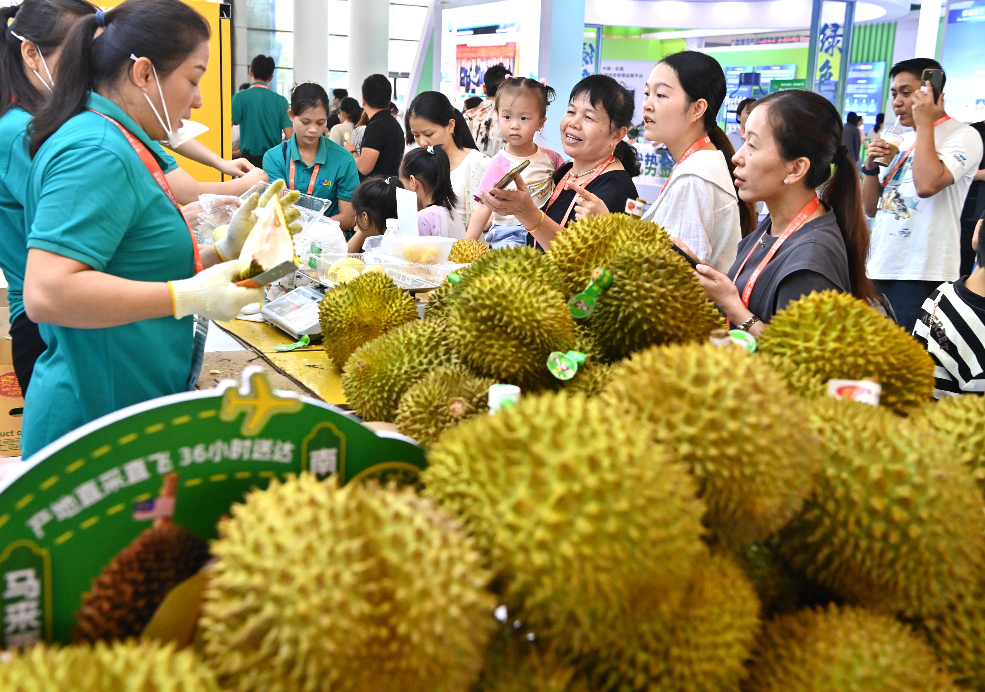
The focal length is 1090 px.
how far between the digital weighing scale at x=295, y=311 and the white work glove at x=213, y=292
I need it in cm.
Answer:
66.4 centimeters
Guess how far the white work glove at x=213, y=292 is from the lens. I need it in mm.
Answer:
1638 millimeters
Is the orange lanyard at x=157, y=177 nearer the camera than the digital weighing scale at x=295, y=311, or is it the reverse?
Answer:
The orange lanyard
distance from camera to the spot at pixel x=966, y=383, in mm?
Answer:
1891 millimeters
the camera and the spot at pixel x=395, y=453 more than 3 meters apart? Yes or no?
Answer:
No
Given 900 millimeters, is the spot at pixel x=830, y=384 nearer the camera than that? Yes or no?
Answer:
No
